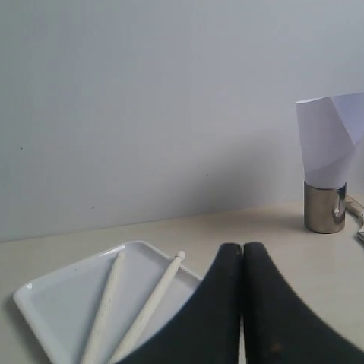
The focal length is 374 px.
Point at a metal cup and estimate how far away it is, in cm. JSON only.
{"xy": [325, 206], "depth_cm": 60.6}
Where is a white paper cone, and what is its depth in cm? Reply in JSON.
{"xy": [331, 139], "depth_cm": 54.0}
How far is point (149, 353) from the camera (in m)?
0.06
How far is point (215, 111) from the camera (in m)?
0.65
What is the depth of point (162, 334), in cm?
6.9
